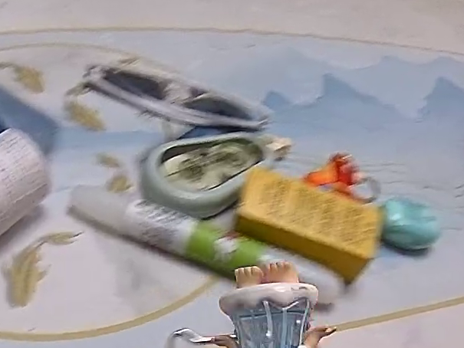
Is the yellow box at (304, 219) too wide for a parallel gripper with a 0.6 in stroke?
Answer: Yes.
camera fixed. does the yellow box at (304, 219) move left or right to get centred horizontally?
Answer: Left.
